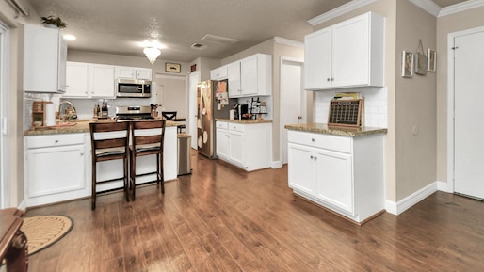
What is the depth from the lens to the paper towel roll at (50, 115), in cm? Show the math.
Edge pixels: (50, 102), (50, 126)
Actual size across the line of sight ~ 32.1 cm
Size in pixels = 126 - 102 = 24 px
Focal length ~ 230 px
Depth = focal length * actual size / size in pixels = 230 * 32.1 / 24 = 307.6 cm
